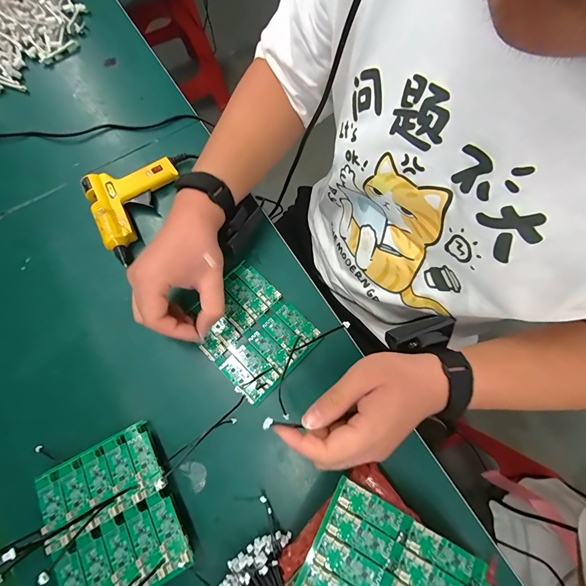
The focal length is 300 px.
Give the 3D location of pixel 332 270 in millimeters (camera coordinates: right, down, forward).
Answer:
(64, -36, 484)

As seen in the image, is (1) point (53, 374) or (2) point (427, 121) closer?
(2) point (427, 121)

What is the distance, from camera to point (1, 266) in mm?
405

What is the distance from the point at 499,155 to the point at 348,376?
205 mm

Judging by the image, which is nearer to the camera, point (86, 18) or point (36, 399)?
point (36, 399)

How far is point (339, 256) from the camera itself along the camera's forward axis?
1.482 feet

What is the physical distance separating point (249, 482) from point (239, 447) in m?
0.039

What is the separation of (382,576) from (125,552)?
0.806ft

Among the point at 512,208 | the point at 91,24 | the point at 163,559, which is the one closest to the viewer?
the point at 512,208

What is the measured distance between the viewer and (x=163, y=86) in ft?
1.603

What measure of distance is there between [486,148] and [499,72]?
0.044 meters

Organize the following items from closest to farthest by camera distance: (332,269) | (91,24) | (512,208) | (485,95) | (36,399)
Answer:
(485,95) → (512,208) → (36,399) → (332,269) → (91,24)

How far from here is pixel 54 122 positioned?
463 mm

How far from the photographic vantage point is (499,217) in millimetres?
225

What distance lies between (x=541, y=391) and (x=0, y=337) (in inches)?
24.77

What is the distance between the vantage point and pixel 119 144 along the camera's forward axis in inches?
18.22

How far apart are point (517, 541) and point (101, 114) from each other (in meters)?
0.911

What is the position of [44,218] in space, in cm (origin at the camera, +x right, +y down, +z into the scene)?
(-36.0, -10.8, 43.6)

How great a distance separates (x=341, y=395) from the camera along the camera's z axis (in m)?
0.265

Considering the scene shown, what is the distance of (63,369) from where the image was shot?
37.3 cm

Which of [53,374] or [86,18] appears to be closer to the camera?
[53,374]

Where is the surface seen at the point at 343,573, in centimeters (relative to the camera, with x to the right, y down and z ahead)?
(4.5, 24.8, 26.6)

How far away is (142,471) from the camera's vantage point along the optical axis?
1.040 feet
